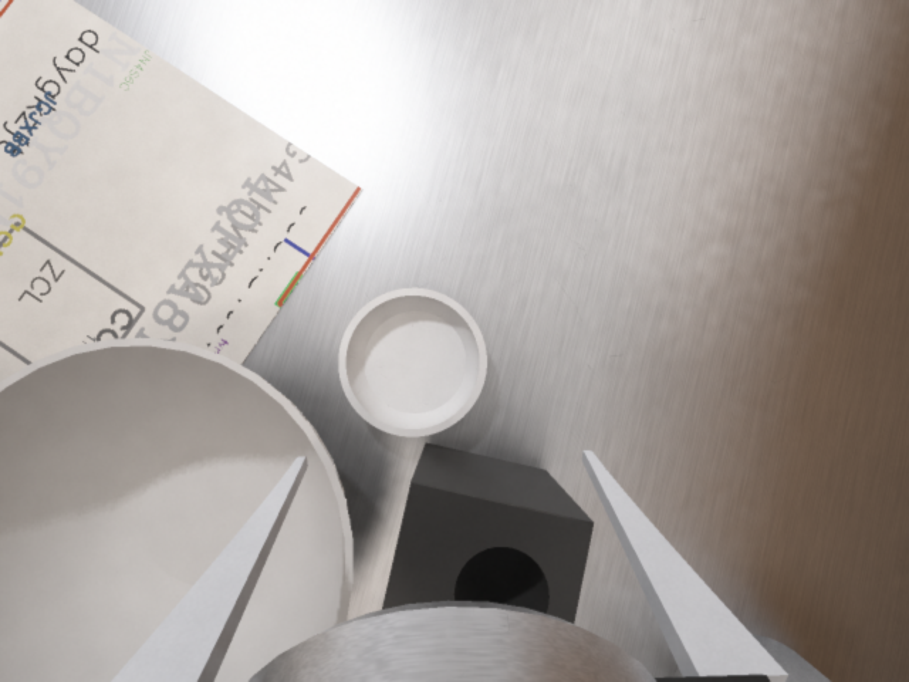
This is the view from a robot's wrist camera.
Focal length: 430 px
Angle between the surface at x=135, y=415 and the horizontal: 46°
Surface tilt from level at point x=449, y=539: 0°
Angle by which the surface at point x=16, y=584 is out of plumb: 34°
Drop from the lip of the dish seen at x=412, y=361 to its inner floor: 13 millimetres
